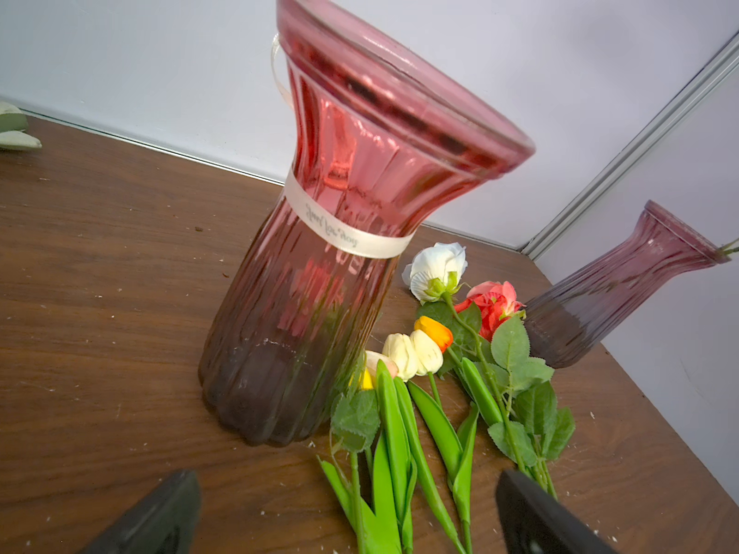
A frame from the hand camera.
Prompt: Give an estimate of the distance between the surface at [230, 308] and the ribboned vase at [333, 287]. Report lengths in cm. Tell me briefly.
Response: 6.6 centimeters or so.

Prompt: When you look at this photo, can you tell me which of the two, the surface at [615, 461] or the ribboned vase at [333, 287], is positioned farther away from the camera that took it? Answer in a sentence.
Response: It's the surface at [615, 461].

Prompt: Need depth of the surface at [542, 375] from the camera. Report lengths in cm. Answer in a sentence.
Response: It's about 34.3 centimeters away.

